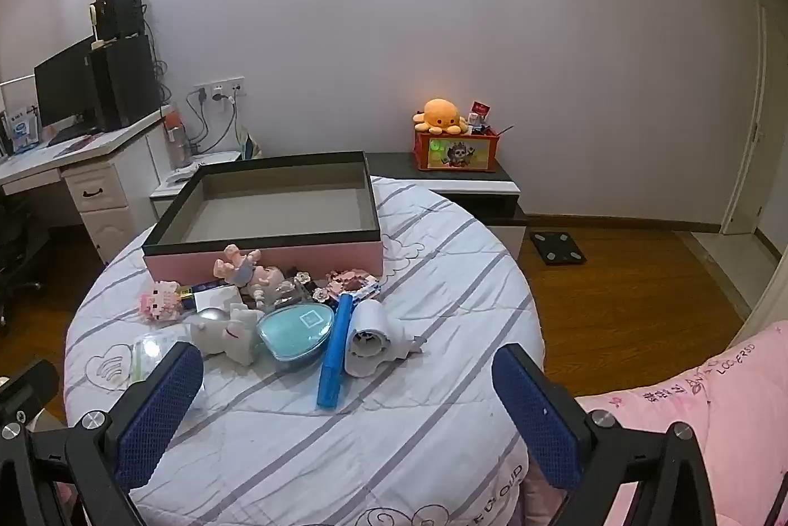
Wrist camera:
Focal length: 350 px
nearest to cam (the orange plush @ (439, 114)|the blue tube @ (336, 353)): blue tube
true width of the teal heart-shaped case @ (297, 330) (cm): 6.7
nearer to lens (the teal heart-shaped case @ (297, 330) / the striped quilt @ (397, 453)): striped quilt
the white roll @ (372, 338) depth (cm): 28.9
